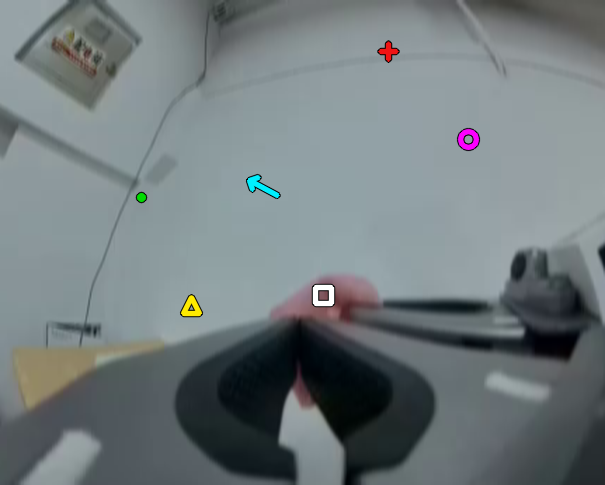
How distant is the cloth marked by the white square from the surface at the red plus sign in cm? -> 120.7 cm
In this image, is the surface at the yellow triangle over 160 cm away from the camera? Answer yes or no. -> no
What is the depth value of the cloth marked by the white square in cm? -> 13.7 cm
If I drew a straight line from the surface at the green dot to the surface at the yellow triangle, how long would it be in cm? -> 67.5 cm
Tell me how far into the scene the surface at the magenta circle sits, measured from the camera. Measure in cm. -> 59.8 cm
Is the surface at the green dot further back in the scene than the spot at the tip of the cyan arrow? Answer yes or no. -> yes
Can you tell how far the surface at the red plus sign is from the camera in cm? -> 75.0 cm
